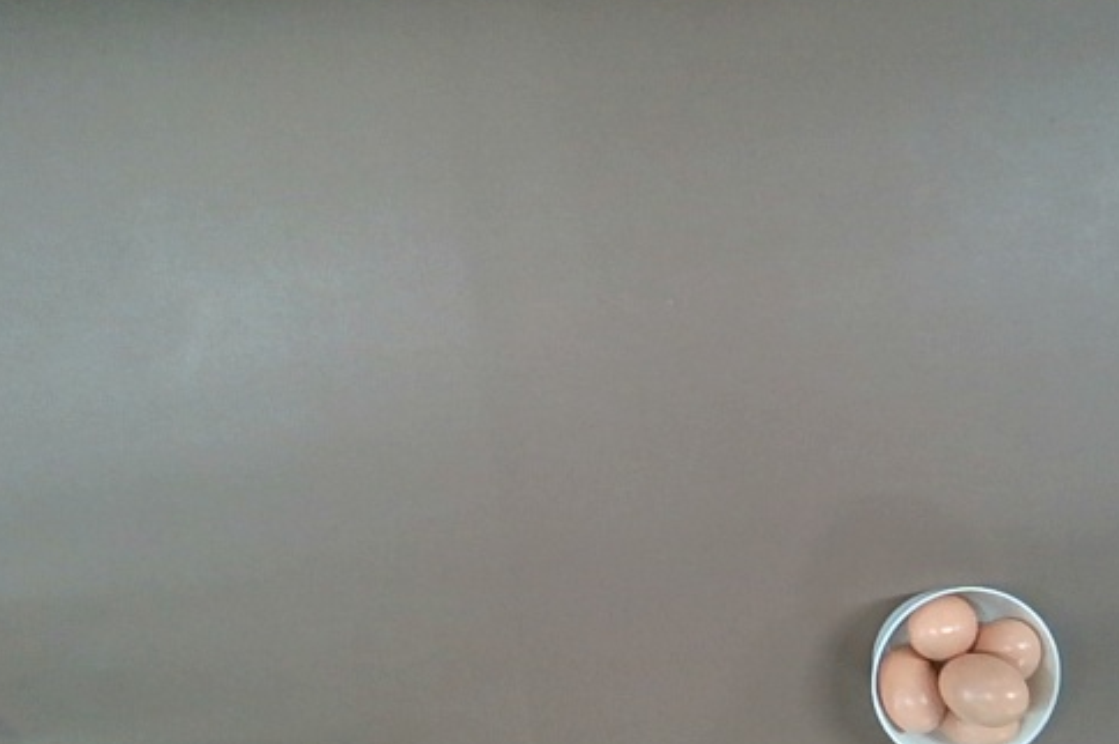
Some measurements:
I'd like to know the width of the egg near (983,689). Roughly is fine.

Around 5 centimetres.

